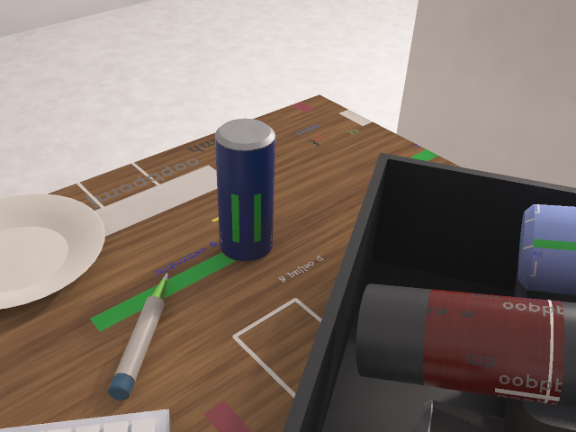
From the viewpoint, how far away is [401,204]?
0.538 m

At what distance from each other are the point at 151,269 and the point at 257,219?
11.6 cm

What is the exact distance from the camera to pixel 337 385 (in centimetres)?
46.4

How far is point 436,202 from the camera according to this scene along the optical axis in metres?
0.526

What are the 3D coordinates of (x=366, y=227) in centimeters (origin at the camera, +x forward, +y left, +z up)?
(44.8, -6.0, -0.9)

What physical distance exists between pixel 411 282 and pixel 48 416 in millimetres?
332

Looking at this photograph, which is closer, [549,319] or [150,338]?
[549,319]

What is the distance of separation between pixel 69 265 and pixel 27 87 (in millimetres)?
1962

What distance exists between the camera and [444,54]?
0.958m

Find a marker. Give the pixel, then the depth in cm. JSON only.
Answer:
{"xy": [138, 344], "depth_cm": 47.3}

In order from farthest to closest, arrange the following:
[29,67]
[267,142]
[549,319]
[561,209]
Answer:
[29,67], [267,142], [561,209], [549,319]

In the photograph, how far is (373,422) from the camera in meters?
0.439

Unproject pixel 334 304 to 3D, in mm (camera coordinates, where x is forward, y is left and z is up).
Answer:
(372, -29, -56)

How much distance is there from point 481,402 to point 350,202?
0.277m

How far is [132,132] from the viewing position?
79.43 inches

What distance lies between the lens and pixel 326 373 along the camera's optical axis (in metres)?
0.375

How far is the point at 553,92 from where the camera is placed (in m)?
0.842

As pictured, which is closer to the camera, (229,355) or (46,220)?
(229,355)
